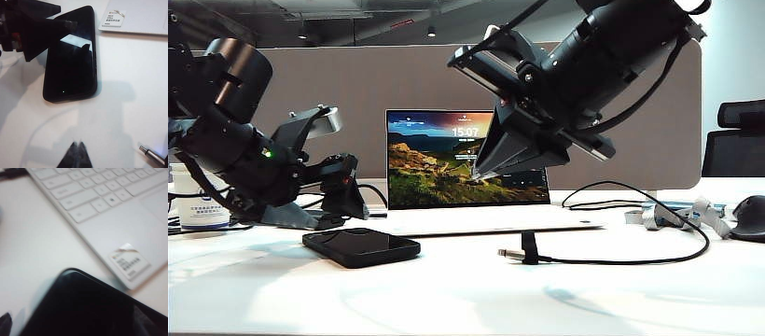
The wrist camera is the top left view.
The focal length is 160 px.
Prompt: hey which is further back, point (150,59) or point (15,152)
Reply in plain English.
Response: Depth comparison of point (150,59) and point (15,152): the farther is point (15,152).

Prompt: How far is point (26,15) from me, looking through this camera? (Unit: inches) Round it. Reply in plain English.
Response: The estimated depth of point (26,15) from the camera is 7 in.

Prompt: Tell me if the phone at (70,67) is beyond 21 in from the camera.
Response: No.

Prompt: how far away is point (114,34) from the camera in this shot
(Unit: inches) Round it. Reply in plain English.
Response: Along the camera's viewing axis, point (114,34) is 9 in out.

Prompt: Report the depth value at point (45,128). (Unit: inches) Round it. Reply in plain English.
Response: Looking through the camera, point (45,128) is about 9 in away.

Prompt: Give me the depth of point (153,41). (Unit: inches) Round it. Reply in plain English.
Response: The camera sees point (153,41) at a depth of 8 in.

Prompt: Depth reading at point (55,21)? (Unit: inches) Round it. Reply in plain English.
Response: The distance from the camera to point (55,21) comes out to 8 in.

